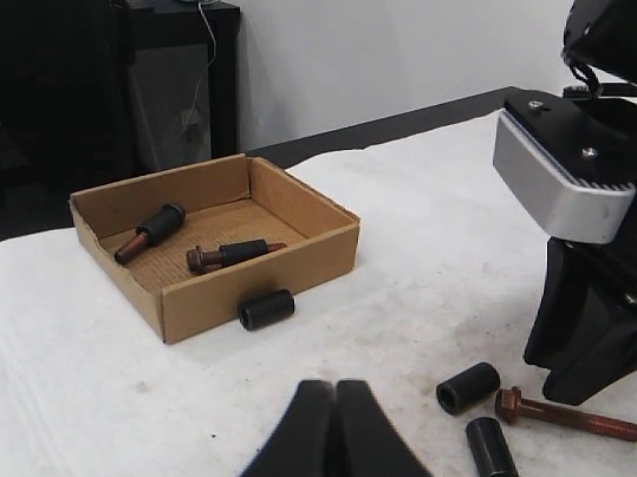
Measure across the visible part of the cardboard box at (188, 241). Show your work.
True size ≈ 16.5 cm
Edges: (109, 274), (313, 191)
Size in the image = √((313 − 109)² + (274 − 191)²) = 220 px
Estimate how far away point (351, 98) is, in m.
1.129
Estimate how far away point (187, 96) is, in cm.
162.0
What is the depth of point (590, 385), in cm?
28.6
